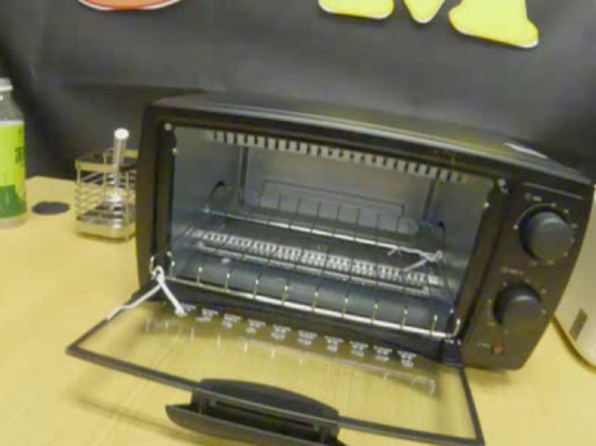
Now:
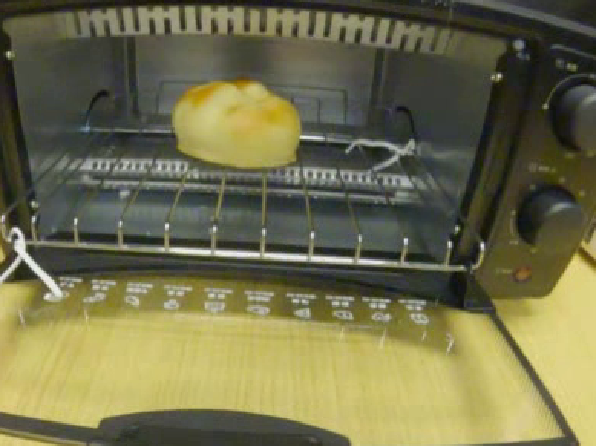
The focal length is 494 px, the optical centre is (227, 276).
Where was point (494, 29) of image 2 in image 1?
[483, 172]
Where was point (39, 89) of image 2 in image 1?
[184, 176]
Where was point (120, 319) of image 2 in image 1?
[213, 338]
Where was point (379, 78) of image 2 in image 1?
[431, 198]
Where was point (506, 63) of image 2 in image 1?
[493, 195]
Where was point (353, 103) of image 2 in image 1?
[407, 215]
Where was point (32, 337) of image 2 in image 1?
[152, 340]
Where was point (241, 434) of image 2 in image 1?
[276, 395]
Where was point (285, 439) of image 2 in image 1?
[300, 404]
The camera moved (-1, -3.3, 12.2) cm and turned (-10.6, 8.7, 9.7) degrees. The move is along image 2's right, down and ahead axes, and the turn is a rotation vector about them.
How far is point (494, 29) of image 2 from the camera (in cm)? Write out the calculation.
Same point in image 1: (483, 172)
Lens distortion: too large to triangulate
Depth by eye ≈ 16.4 cm
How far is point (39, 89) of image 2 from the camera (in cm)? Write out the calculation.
Same point in image 1: (184, 176)
Lens distortion: too large to triangulate
Depth by eye ≈ 23.3 cm
